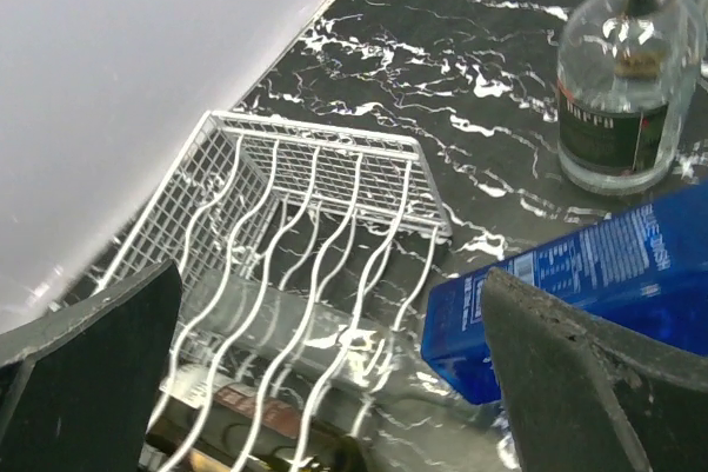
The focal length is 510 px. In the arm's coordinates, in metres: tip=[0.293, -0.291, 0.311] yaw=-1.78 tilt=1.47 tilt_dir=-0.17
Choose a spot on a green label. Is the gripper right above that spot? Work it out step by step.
Green label: at (612, 144)
Going straight down, the gripper lands at: (464, 442)
Gap right in the image ≈ 0.146 m
Gap up in the image ≈ 0.186 m
Image right, in the arm's axes = (cos(yaw), sin(yaw)) = (cos(-1.78), sin(-1.78)) = (-0.208, -0.978)
Image up, in the arm's axes = (-sin(yaw), cos(yaw)) = (0.978, -0.208)
Move = gap right * image right + gap up * image up = 0.146 * (-0.208, -0.978) + 0.186 * (0.978, -0.208) = (0.152, -0.181) m
Goal = tip + move = (0.293, -0.291) + (0.152, -0.181) = (0.445, -0.472) m
Distance to move = sqrt(0.152^2 + (-0.181)^2) = 0.236 m
Lined up (within 0.02 m)? 0.236 >= 0.02, so no
